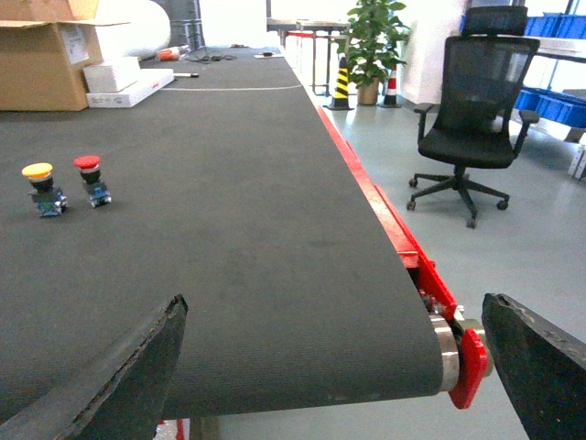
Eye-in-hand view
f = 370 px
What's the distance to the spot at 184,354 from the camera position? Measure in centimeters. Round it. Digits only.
36

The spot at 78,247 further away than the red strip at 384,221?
no

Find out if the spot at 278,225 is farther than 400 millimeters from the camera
yes

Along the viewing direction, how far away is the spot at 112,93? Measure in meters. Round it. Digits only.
1.19

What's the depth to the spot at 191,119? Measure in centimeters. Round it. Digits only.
109

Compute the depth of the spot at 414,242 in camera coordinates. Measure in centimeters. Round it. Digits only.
54

